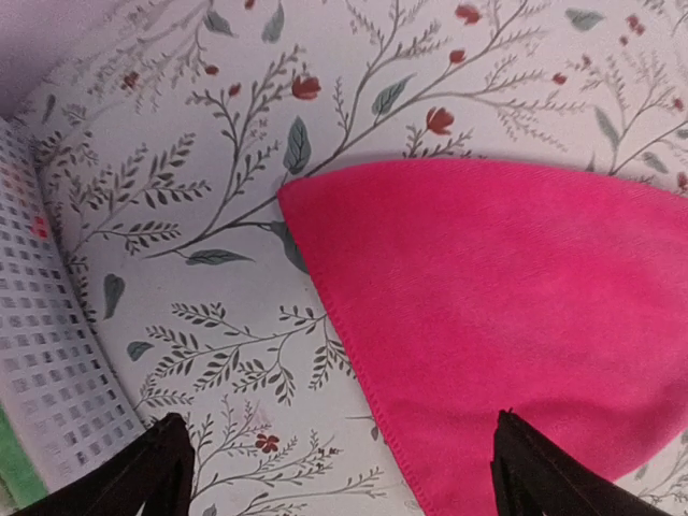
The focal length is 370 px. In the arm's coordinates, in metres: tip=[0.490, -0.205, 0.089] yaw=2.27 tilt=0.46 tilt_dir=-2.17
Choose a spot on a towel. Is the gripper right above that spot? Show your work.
Towel: at (486, 287)
Where the gripper would land: (364, 353)
Gap right in the picture ≈ 0.061 m
Gap up in the picture ≈ 0.035 m
Picture right, in the arm's axes = (cos(yaw), sin(yaw)) = (cos(2.27), sin(2.27)) = (-0.644, 0.765)
Picture up, in the arm's axes = (-sin(yaw), cos(yaw)) = (-0.765, -0.644)
Move = gap right × picture right + gap up × picture up = 0.061 × (-0.644, 0.765) + 0.035 × (-0.765, -0.644) = (-0.066, 0.024) m
Goal = tip + move = (0.490, -0.205) + (-0.066, 0.024) = (0.424, -0.181) m
Distance to move = √((-0.066)² + 0.024²) = 0.070 m
Lined up (within 0.02 m)? 0.070 ≥ 0.02, so no
